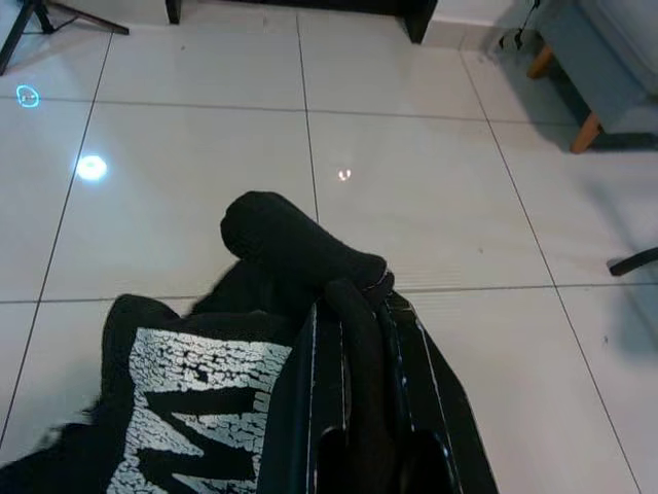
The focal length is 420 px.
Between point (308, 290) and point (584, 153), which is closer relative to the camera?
point (308, 290)

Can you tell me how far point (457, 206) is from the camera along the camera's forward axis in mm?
1012

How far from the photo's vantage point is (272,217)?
4.54 inches

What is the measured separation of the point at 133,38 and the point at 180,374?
1292mm

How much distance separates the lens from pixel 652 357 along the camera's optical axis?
88.7 centimetres

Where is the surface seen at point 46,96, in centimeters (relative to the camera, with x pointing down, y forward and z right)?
(-35.6, 99.8, -69.0)

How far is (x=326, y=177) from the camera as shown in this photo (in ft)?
3.270

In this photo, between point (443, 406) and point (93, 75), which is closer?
point (443, 406)

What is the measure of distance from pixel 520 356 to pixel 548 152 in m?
0.625

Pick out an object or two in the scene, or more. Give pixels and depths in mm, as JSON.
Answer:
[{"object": "black shirt", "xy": [195, 412], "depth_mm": 127}]

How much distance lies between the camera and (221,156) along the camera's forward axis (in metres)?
0.982

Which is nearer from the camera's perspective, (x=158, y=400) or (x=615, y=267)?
(x=158, y=400)

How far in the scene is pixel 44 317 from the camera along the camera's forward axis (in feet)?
2.463

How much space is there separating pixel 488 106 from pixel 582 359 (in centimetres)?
75.0

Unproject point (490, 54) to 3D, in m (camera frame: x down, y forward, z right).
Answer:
(-0.629, 1.369, 0.530)

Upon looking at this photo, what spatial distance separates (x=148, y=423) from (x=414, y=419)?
0.105 m

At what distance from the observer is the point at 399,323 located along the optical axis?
86mm

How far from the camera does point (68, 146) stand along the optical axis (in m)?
0.937
